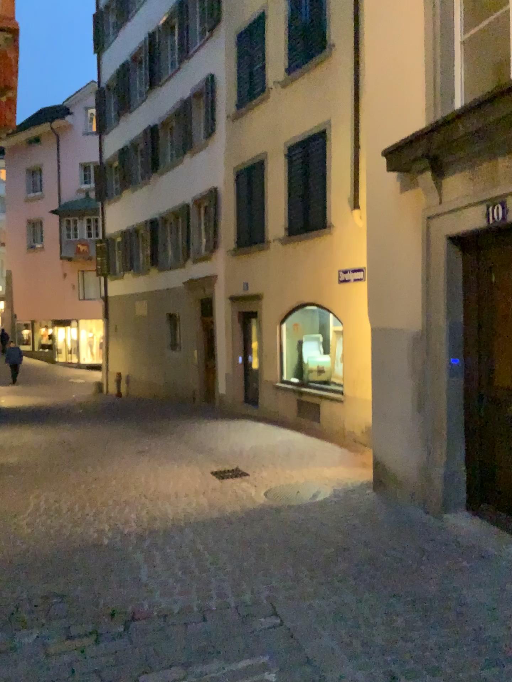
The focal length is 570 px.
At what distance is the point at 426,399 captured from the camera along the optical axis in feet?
16.1

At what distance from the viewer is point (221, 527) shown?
4.60 meters

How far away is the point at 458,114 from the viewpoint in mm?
4043

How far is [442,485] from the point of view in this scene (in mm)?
4812

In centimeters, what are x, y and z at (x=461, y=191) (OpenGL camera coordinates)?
(160, 110, -441)

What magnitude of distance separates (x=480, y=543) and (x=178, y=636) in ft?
7.58

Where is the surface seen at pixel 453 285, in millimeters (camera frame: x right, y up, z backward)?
(1632, 399, -4676)

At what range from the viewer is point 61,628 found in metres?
3.05

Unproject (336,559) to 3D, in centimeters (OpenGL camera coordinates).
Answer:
(55, -154, -387)

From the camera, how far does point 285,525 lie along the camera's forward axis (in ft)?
15.2

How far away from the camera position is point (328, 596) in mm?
3309

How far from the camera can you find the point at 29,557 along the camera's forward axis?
4.09 metres

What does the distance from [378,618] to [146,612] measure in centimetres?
128

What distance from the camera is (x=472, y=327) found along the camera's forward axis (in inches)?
183
